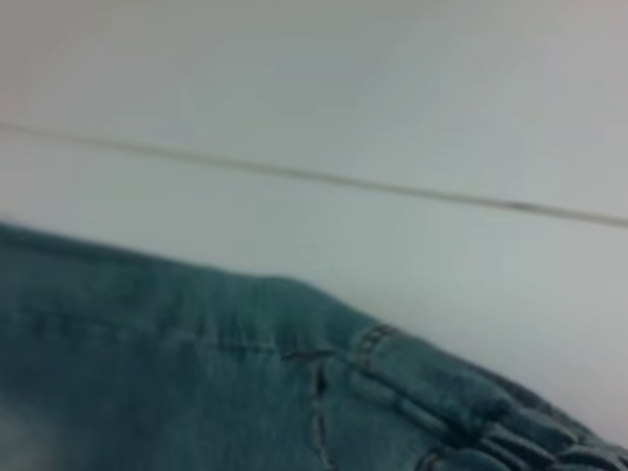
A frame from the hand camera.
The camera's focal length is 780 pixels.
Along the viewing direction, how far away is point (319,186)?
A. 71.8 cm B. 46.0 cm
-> B. 46.0 cm
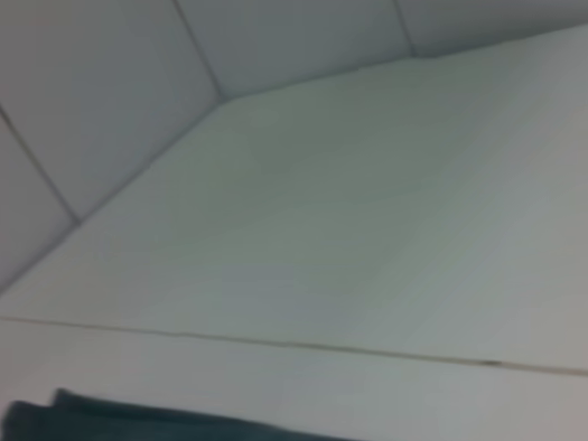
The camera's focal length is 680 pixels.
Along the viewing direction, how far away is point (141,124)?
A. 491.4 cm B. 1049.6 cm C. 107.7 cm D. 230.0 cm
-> C. 107.7 cm
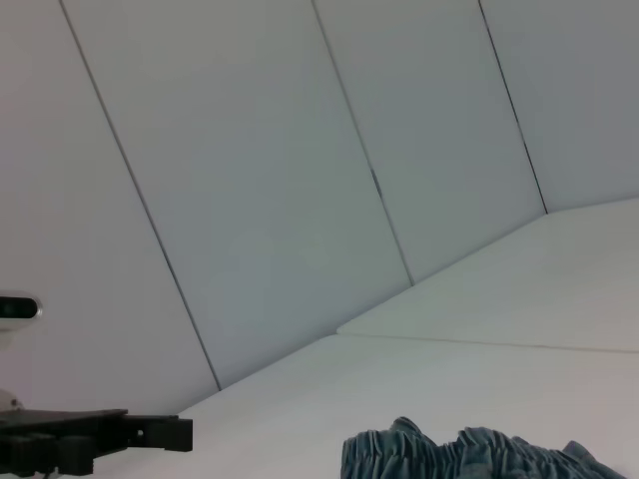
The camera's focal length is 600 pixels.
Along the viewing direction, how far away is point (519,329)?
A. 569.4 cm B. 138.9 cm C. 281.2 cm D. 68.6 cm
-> D. 68.6 cm
